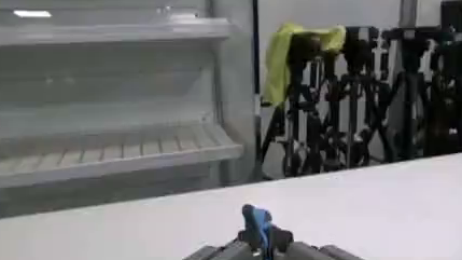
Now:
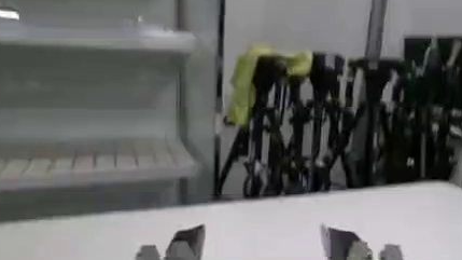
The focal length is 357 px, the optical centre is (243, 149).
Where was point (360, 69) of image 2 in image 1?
[395, 40]
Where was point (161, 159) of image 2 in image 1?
[202, 143]
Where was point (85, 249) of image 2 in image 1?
[152, 228]
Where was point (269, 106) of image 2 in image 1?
[304, 84]
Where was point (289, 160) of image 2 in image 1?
[326, 136]
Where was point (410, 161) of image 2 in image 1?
[453, 130]
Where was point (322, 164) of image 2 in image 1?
[360, 139]
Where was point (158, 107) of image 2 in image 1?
[195, 93]
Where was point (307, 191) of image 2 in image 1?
[346, 167]
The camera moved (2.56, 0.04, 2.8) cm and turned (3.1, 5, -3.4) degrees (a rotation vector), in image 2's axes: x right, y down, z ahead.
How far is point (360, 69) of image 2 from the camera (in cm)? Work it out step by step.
Match in image 1: (395, 40)
Lens distortion: small
Corrected for the turn = (395, 40) rotated by (-3.1, -5, 3.4) degrees = (363, 72)
Shift in x = 363 - 360 = 3 px, too small to triangulate
Estimated depth ≈ 154.4 cm
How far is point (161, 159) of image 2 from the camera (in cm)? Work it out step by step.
Match in image 1: (202, 143)
Lens distortion: small
Corrected for the turn = (202, 143) rotated by (-3.1, -5, 3.4) degrees = (170, 159)
Shift in x = 170 - 161 = 9 px, too small to triangulate
Estimated depth ≈ 112.4 cm
